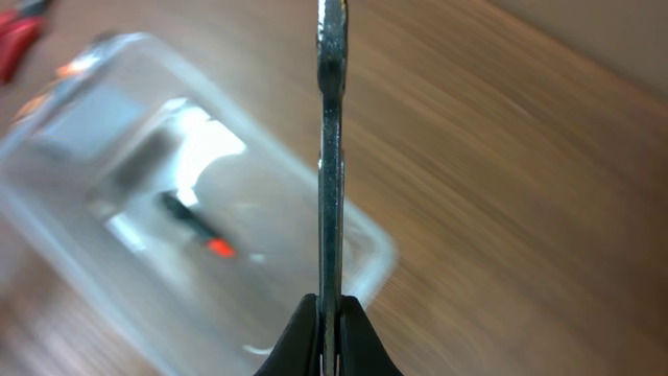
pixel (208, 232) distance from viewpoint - 364 mm.
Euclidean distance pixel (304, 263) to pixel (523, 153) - 269 mm.
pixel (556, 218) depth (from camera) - 356 mm.
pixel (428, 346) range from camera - 333 mm.
